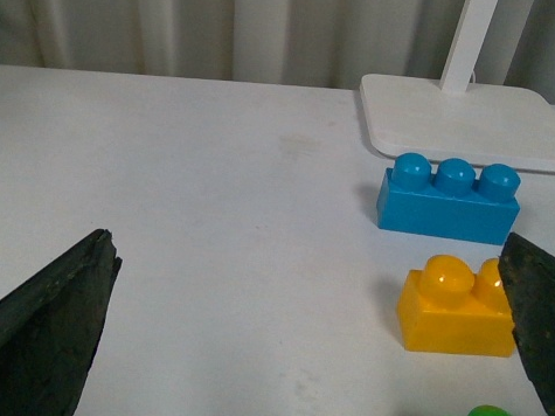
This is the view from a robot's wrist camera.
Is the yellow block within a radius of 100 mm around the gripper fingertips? No
